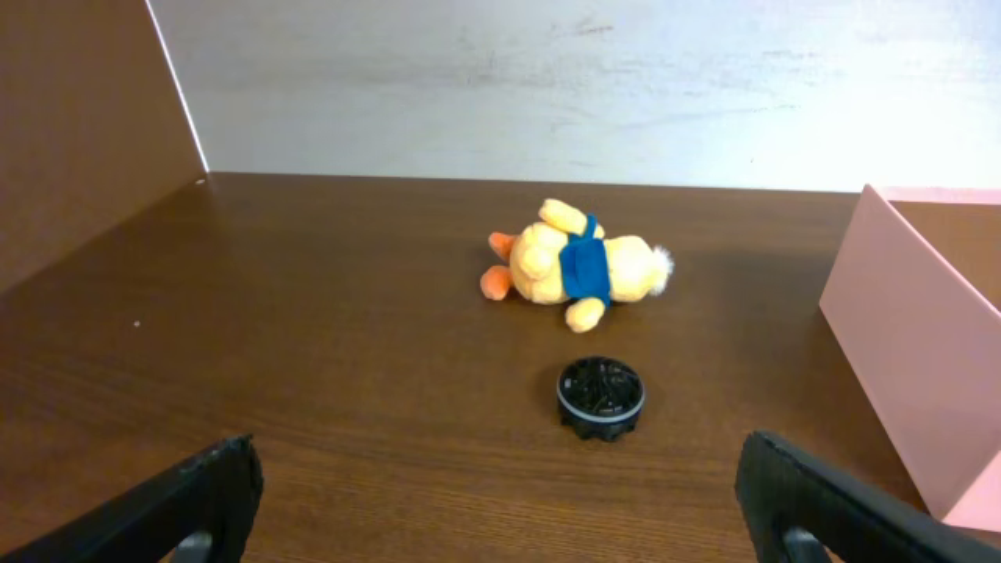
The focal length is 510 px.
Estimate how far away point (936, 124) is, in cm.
50.7
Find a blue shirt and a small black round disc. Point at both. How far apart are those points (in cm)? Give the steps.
Blue shirt: pixel (582, 255), depth ≈ 37.3 cm
Small black round disc: pixel (599, 388), depth ≈ 30.5 cm
Difference in the image plane ≈ 8.3 cm
Depth difference = 37.3 - 30.5 = 6.8 cm
Total distance = √(difference in the image plane² + depth difference²) = √(8.3² + 6.8²) = 10.7 cm
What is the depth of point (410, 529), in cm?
25.8
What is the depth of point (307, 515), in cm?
26.5
